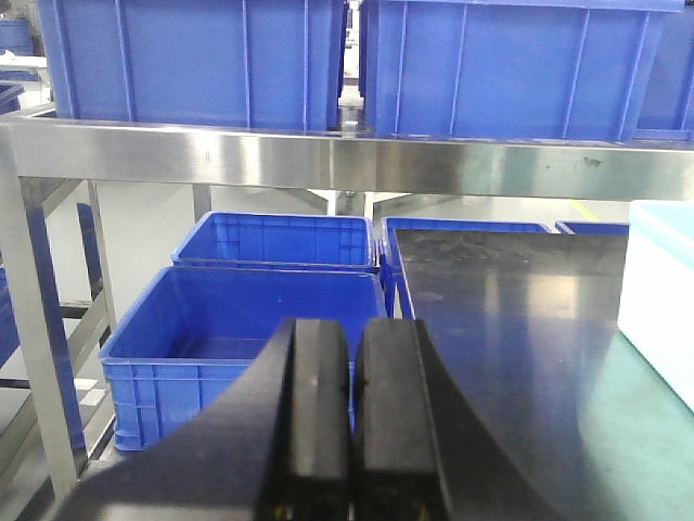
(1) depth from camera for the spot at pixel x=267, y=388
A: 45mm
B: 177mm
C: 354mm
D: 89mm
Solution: D
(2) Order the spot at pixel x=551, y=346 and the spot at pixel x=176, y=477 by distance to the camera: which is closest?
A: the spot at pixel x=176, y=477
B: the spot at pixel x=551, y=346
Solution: A
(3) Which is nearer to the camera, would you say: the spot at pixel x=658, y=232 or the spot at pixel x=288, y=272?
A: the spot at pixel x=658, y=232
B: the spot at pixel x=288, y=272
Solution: A
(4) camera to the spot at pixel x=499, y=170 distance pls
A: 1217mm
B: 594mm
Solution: B
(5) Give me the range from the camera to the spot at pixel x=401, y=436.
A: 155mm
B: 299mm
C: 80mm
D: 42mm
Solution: C
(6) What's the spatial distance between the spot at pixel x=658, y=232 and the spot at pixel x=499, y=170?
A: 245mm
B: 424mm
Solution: A
